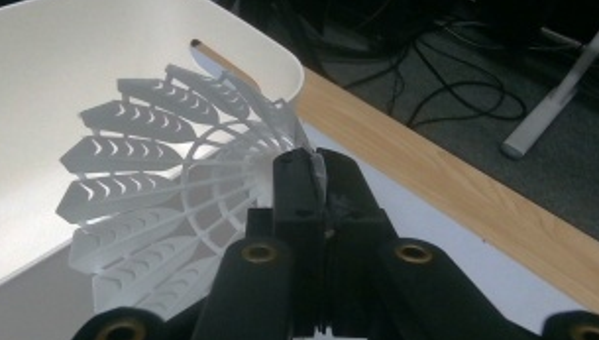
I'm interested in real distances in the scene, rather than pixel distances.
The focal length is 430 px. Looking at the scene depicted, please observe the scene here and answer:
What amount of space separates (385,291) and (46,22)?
30.8 centimetres

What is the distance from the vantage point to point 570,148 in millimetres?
1434

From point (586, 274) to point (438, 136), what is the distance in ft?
3.455

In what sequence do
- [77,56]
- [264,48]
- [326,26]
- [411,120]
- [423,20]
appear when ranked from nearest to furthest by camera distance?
[264,48] < [77,56] < [411,120] < [326,26] < [423,20]

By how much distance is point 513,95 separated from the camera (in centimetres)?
158.4

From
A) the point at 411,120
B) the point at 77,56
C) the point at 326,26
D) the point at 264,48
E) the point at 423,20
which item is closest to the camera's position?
the point at 264,48

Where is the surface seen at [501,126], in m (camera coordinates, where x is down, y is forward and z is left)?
(-0.145, 1.466, -0.669)

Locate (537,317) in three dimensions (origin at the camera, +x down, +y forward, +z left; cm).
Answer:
(11.0, 33.4, -17.7)

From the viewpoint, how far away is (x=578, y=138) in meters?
1.467

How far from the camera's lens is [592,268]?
39.6 cm

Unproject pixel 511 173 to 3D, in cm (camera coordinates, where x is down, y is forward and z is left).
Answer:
(1.1, 133.1, -63.5)

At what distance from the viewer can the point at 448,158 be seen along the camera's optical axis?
46.4 centimetres

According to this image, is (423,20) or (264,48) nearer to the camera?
(264,48)

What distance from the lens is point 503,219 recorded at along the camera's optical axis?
0.420 meters

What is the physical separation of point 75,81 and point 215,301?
0.322m

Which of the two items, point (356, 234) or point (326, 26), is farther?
point (326, 26)

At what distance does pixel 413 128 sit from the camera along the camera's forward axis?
1418 mm

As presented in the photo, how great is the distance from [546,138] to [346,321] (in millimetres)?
1590

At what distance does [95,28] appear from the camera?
1.016 feet

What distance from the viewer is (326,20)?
1.548m

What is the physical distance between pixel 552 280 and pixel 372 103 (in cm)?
114.2

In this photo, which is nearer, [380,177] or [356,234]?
[356,234]

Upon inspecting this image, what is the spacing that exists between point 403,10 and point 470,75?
36.8cm
